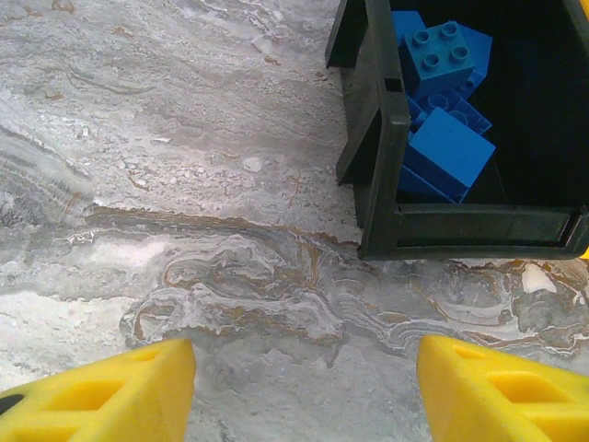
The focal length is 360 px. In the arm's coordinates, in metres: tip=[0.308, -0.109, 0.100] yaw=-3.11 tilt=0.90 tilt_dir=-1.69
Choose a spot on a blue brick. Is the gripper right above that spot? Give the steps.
Blue brick: at (436, 59)
Where the gripper would land: (271, 373)
Error right in the picture ≈ 0.081 m
Error up in the picture ≈ 0.160 m
Picture right, in the arm's axes = (cos(yaw), sin(yaw)) = (cos(-3.11), sin(-3.11)) = (-1.000, -0.032)
Picture up, in the arm's axes = (-sin(yaw), cos(yaw)) = (0.032, -1.000)
Move = error right × picture right + error up × picture up = 0.081 × (-1.000, -0.032) + 0.160 × (0.032, -1.000) = (-0.076, -0.163) m
New position = tip + move = (0.308, -0.109) + (-0.076, -0.163) = (0.232, -0.272) m
Length of the move = √((-0.076)² + (-0.163)²) = 0.180 m
Lined up (within 0.02 m)? 0.180 ≥ 0.02, so no
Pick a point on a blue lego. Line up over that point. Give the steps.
Blue lego: at (448, 156)
Where the gripper would land: (271, 373)
Error right in the picture ≈ 0.083 m
Error up in the picture ≈ 0.101 m
Picture right, in the arm's axes = (cos(yaw), sin(yaw)) = (cos(-3.11), sin(-3.11)) = (-1.000, -0.032)
Picture up, in the arm's axes = (-sin(yaw), cos(yaw)) = (0.032, -1.000)
Move = error right × picture right + error up × picture up = 0.083 × (-1.000, -0.032) + 0.101 × (0.032, -1.000) = (-0.080, -0.104) m
New position = tip + move = (0.308, -0.109) + (-0.080, -0.104) = (0.228, -0.213) m
Length of the move = √((-0.080)² + (-0.104)²) = 0.131 m
Lined up before the move (within 0.02 m)? 0.131 ≥ 0.02, so no
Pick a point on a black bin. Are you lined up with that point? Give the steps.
Black bin: at (525, 209)
Where the gripper would land: (271, 373)
Error right in the picture ≈ 0.116 m
Error up in the picture ≈ 0.072 m
Picture right, in the arm's axes = (cos(yaw), sin(yaw)) = (cos(-3.11), sin(-3.11)) = (-1.000, -0.032)
Picture up, in the arm's axes = (-sin(yaw), cos(yaw)) = (0.032, -1.000)
Move = error right × picture right + error up × picture up = 0.116 × (-1.000, -0.032) + 0.072 × (0.032, -1.000) = (-0.114, -0.076) m
New position = tip + move = (0.308, -0.109) + (-0.114, -0.076) = (0.194, -0.185) m
Length of the move = √((-0.114)² + (-0.076)²) = 0.137 m
Lined up (within 0.02 m)? 0.137 ≥ 0.02, so no
